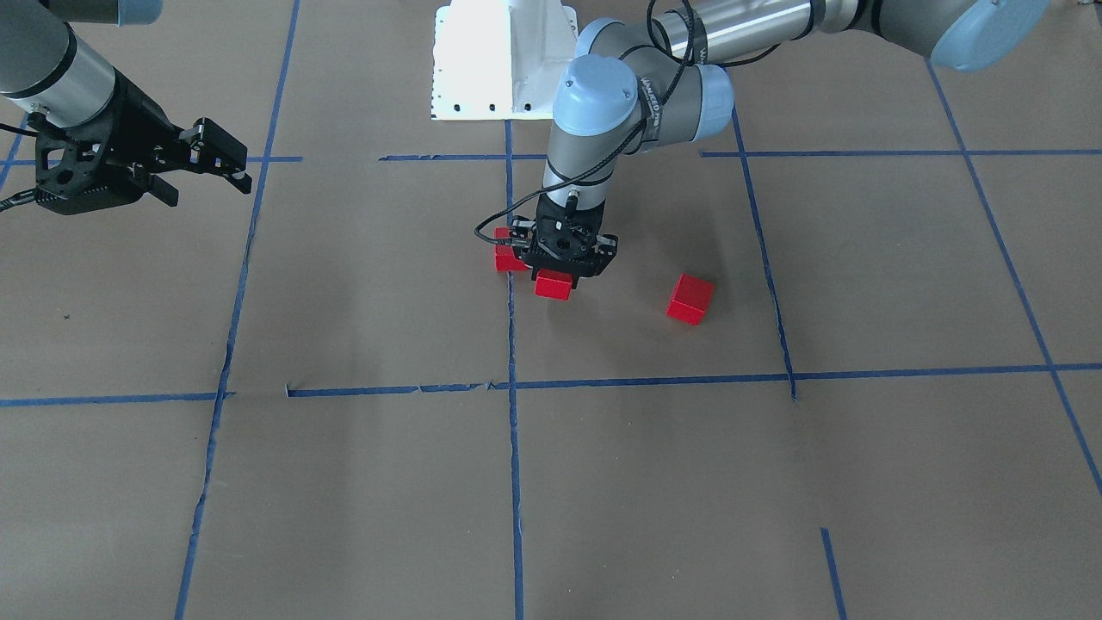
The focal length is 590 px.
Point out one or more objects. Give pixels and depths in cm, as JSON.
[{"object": "wrinkled vertical blue tape", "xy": [748, 185], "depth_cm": 99.7}, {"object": "short horizontal blue tape", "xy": [166, 396], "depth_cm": 80.9}, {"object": "centre vertical blue tape", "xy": [516, 497], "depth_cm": 77.6}, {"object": "torn horizontal blue tape", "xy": [353, 391], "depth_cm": 82.0}]
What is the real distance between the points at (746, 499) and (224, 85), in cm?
106.9
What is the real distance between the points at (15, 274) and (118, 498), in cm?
38.9
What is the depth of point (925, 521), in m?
0.782
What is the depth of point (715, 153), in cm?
101.8
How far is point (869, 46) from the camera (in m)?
1.136
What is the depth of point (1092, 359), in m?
0.886
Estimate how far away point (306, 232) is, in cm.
92.2
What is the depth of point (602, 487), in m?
0.782
